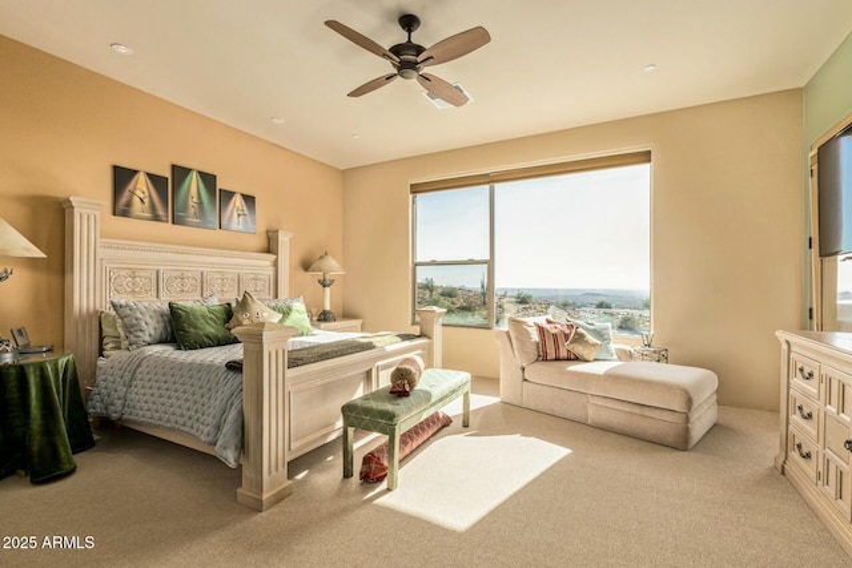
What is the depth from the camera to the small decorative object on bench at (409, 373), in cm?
253.1
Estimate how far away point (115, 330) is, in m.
3.043
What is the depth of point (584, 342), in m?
3.539
